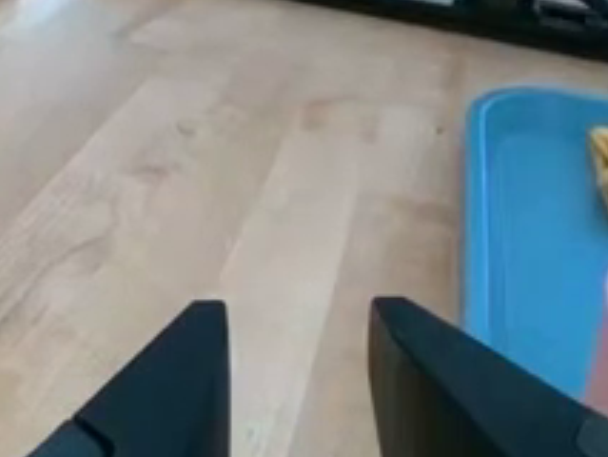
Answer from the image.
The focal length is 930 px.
- Estimate the distance from the camera to the point at <540, 224>.
(1) 94 cm (2) 47 cm
- 2
- Looking at this photo, is the point at <381, 375> or the point at <252, 398> farther from where the picture was taken?
(1) the point at <252, 398> (2) the point at <381, 375>
- 1
- does the point at <275, 75> sit closer to the lens than the point at <184, 441> does
(1) Yes (2) No
- 2
- How far into the scene is the point at <438, 352>, counting from the camera?
(1) 2 cm (2) 4 cm (3) 9 cm (4) 6 cm
- 3
